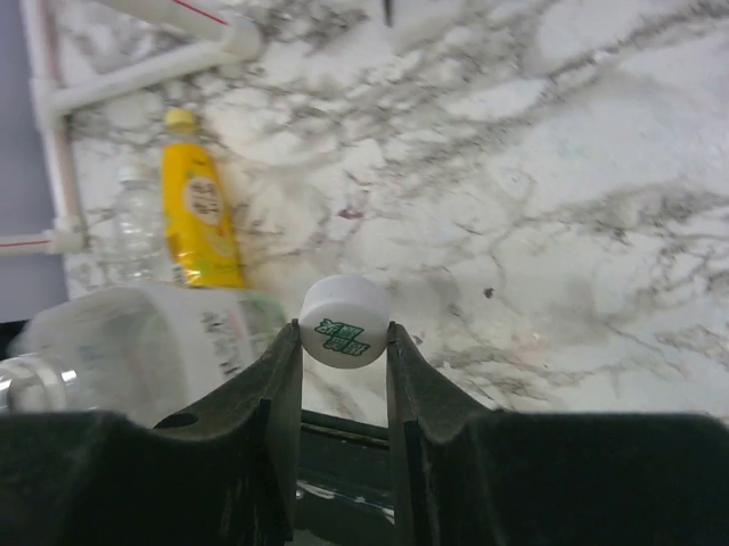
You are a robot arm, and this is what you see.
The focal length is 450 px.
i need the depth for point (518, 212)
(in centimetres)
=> 34.8 cm.
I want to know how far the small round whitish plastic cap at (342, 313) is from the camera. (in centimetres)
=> 13.8 cm.
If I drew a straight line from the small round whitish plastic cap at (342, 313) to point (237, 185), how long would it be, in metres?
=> 0.389 m.
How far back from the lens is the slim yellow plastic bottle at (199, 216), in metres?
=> 0.445 m.
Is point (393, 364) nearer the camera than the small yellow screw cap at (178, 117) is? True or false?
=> True.
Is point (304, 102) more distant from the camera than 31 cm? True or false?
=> True.
